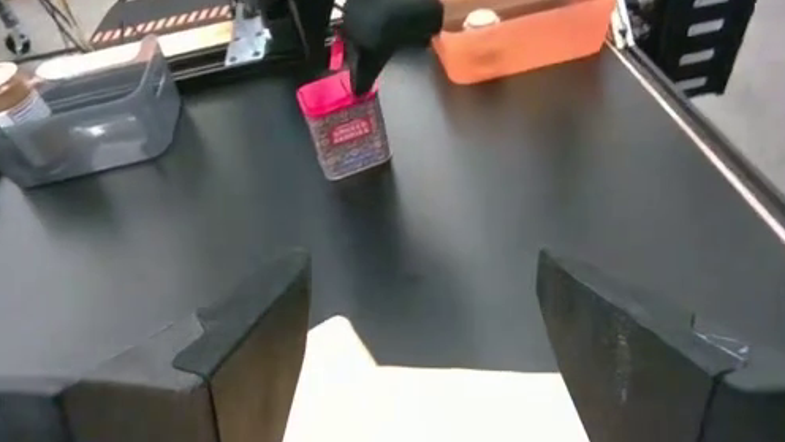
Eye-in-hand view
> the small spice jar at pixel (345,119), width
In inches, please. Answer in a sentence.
The small spice jar at pixel (345,119) is roughly 2.5 inches across.
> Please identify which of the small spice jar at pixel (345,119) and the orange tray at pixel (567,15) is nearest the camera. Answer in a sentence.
Of the small spice jar at pixel (345,119) and the orange tray at pixel (567,15), nearest the camera position is the small spice jar.
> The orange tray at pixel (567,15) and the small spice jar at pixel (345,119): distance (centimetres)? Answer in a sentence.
Measured in 3D, the distance from the orange tray at pixel (567,15) to the small spice jar at pixel (345,119) is 25.6 centimetres.
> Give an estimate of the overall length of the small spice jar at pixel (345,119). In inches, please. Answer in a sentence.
Physically, the small spice jar at pixel (345,119) is about 3.6 inches in length.
